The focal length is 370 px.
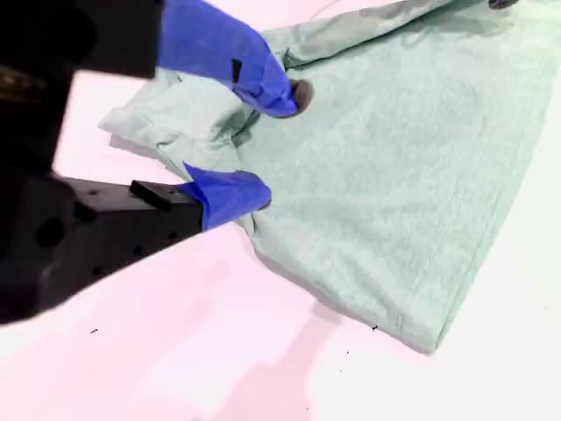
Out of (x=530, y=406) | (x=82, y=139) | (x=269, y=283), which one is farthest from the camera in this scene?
(x=82, y=139)

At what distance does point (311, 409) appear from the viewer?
154 millimetres

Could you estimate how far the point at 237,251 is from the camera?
203mm

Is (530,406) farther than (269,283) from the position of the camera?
No

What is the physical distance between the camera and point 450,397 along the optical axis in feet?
0.452

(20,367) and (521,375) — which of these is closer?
(521,375)

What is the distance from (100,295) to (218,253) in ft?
0.267

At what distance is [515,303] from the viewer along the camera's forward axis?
0.143m

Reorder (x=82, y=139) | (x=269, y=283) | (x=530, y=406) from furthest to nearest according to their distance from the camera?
1. (x=82, y=139)
2. (x=269, y=283)
3. (x=530, y=406)

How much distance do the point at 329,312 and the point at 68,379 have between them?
0.151 metres

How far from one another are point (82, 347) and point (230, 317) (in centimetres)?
9.4

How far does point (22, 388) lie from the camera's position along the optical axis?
0.218 meters

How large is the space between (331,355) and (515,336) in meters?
0.070

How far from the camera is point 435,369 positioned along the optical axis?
0.470ft

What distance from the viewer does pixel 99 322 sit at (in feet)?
0.713

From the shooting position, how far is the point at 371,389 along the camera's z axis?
0.487 feet

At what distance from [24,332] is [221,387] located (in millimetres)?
147

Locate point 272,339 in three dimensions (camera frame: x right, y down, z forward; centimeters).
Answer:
(-1.3, 6.9, 17.3)

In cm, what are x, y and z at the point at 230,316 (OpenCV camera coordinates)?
(-3.5, 6.1, 18.7)

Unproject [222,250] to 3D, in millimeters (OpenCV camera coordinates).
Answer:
(-43, 29, 207)

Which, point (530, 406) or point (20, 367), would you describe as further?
point (20, 367)

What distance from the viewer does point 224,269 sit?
201 millimetres

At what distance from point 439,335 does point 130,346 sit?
0.511 ft
